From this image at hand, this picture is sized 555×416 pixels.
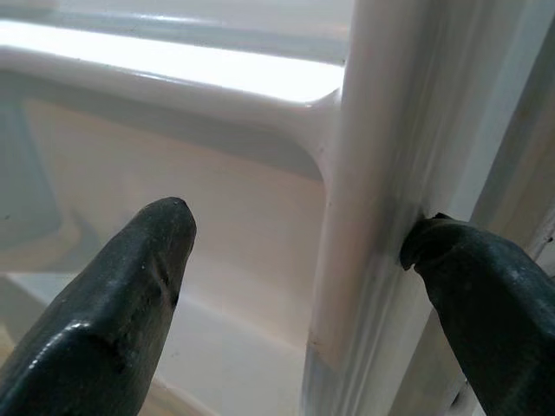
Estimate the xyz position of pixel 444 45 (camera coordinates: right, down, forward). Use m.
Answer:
(0.034, -0.032, 0.070)

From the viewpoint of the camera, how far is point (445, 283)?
84mm

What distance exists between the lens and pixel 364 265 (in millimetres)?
92

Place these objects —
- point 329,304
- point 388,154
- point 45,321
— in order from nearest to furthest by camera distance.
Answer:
1. point 45,321
2. point 388,154
3. point 329,304

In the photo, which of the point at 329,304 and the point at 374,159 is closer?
the point at 374,159

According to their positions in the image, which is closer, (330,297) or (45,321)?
(45,321)

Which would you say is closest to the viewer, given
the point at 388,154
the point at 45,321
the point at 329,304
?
the point at 45,321

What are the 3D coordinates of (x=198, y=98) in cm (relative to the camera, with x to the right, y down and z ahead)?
(-2.4, -3.2, 10.6)

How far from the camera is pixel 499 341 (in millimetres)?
68

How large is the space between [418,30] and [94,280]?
0.074 m

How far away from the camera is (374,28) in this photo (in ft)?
0.216

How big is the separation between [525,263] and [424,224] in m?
0.027

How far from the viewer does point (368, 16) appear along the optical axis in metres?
0.065

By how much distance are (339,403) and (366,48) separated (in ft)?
0.403

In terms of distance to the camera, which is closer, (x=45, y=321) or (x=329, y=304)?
(x=45, y=321)

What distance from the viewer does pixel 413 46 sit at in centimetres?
6.7

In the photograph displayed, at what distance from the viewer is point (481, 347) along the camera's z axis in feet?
0.238

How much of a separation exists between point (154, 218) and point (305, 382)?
89 millimetres

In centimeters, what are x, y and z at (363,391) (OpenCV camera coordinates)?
(3.5, 7.6, 14.1)

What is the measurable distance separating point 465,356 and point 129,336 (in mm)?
70

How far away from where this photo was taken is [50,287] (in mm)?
296

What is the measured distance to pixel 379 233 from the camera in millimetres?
89
